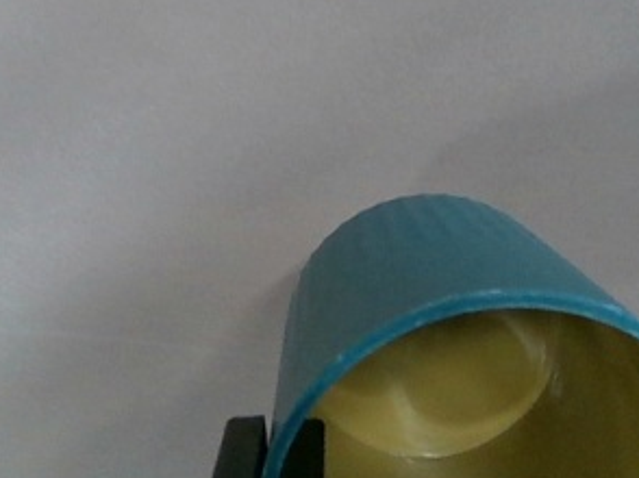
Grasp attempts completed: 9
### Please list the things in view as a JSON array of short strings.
["cup", "gripper fingers", "pale surface"]

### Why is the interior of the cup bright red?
The interior of the cup is not red; it is yellow.

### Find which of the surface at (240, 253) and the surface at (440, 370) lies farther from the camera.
The surface at (240, 253).

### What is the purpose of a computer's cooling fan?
A cooling fan moves air through a computer to carry heat away from its components.

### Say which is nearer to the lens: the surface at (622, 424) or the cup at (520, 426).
The surface at (622, 424).

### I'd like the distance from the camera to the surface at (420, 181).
28.2 centimetres.

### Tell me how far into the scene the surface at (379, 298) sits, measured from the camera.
14.4 centimetres.

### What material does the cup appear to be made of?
Plastic, by appearance

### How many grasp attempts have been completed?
9 grasp attempts

